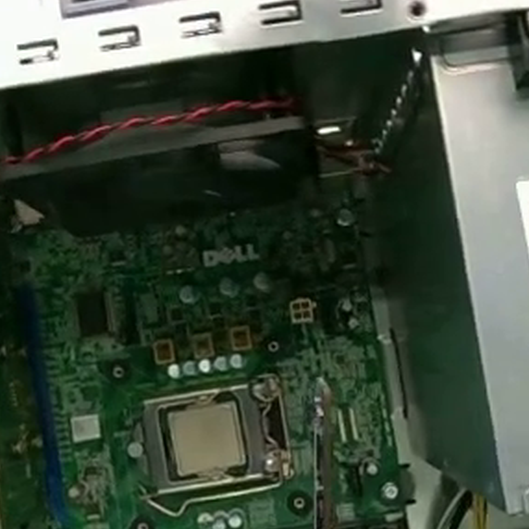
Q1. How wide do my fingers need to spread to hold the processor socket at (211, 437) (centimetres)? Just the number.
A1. 4.5

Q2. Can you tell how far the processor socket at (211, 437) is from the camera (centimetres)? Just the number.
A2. 34.2

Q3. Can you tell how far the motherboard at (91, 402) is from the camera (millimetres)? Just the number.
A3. 349

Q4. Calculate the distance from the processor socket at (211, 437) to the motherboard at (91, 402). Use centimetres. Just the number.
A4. 6.0

